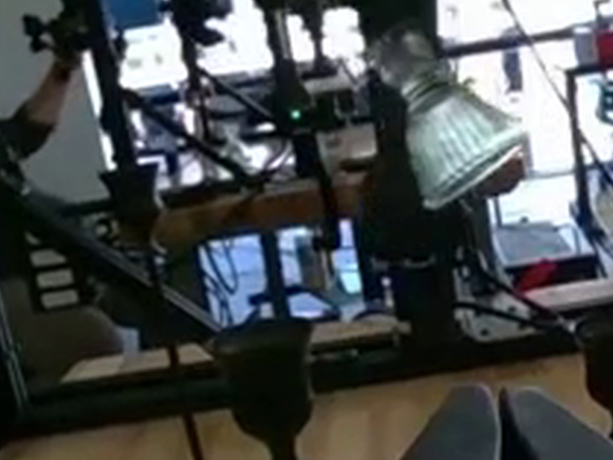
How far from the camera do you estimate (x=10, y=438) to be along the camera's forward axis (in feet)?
2.637

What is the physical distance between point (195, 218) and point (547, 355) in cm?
117.2

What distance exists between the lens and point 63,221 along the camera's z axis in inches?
31.27

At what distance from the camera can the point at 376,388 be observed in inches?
30.08

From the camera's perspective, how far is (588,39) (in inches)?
156.21

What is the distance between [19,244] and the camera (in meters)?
0.836

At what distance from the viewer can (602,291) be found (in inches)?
33.29

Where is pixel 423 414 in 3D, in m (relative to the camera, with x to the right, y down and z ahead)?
(0.089, 0.137, 0.699)

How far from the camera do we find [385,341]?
80.8cm

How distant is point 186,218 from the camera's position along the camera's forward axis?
1.856 m

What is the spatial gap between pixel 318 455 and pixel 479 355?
6.97 inches

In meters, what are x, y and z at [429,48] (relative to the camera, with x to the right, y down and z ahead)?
(0.070, -0.101, 0.532)

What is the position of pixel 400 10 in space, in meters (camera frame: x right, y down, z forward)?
(0.053, -0.120, 0.524)

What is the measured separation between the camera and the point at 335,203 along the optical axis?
1.749m
